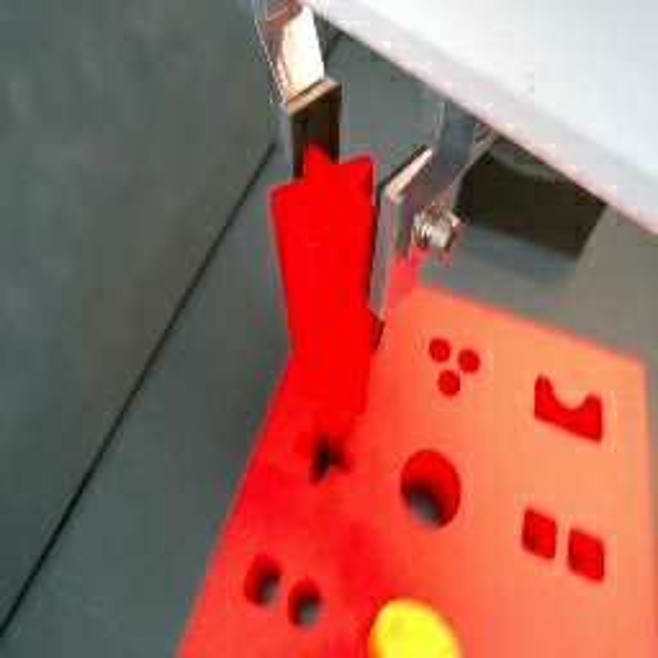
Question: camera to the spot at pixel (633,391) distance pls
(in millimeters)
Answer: 261mm.

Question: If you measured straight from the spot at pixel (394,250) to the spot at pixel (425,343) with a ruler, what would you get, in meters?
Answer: 0.17m.

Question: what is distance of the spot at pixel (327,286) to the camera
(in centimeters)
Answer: 14cm.

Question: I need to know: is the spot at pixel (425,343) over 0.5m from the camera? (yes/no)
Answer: No.

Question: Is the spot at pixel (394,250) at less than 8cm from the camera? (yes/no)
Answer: No.

